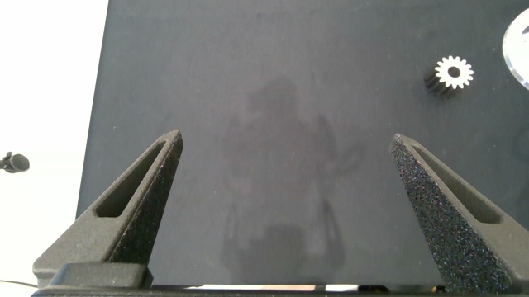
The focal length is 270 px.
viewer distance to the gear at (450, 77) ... 31 centimetres
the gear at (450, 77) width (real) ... 4 centimetres
